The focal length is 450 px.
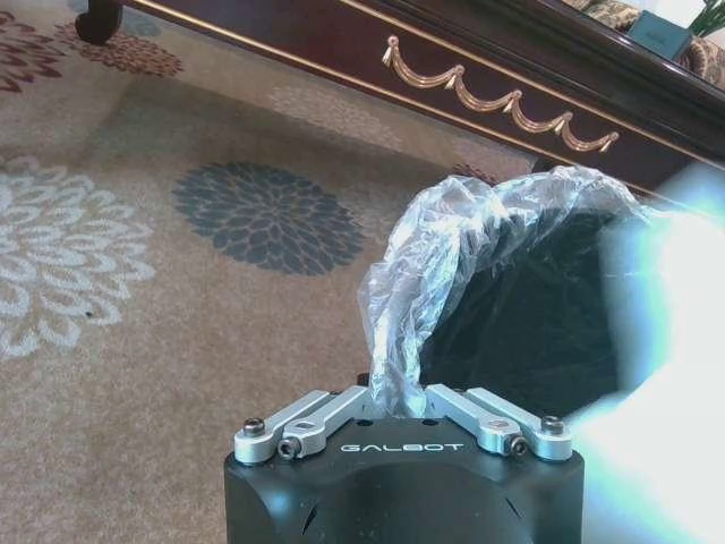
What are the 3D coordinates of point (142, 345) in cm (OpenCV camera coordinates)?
(-27.5, 8.3, 55.1)

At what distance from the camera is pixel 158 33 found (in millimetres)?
1407

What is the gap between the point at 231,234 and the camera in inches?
30.92

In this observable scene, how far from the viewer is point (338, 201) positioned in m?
1.031

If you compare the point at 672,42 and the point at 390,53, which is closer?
the point at 390,53

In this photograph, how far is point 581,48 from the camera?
0.650 metres

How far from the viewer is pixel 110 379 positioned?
50.4cm

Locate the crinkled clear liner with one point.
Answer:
[453, 244]

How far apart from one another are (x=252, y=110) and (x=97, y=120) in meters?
0.436

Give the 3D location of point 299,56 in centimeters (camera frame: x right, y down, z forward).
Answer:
(-9.0, -31.0, 62.0)

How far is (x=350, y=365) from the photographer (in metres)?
0.661

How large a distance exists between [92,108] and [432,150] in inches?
41.53

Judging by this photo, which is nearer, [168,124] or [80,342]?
[80,342]

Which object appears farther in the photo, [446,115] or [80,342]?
[446,115]

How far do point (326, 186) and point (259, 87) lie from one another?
0.553 meters

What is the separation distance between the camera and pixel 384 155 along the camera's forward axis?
1369 millimetres

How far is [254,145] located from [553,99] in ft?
2.229

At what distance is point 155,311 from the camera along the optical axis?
1.962 feet
